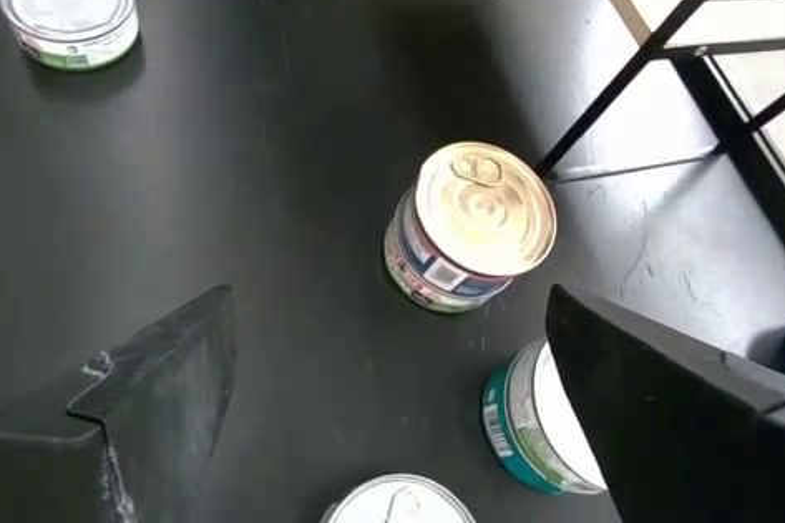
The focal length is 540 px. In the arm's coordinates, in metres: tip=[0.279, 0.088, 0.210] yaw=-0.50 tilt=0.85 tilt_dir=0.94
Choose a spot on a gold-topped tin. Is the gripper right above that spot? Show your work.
Gold-topped tin: at (480, 211)
Where the gripper would land: (315, 434)
Offset right in the image ≈ 0.084 m
Offset up in the image ≈ 0.115 m
Image right, in the arm's axes = (cos(yaw), sin(yaw)) = (cos(-0.50), sin(-0.50)) = (0.878, -0.479)
Image up, in the arm's axes = (-sin(yaw), cos(yaw)) = (0.479, 0.878)
Move = offset right · image right + offset up · image up = 0.084 · (0.878, -0.479) + 0.115 · (0.479, 0.878) = (0.129, 0.061) m
Target = tip + move = (0.279, 0.088) + (0.129, 0.061) = (0.408, 0.149) m
Length of the move = √(0.129² + 0.061²) = 0.143 m
Lined up (within 0.02 m)? 0.143 ≥ 0.02, so no
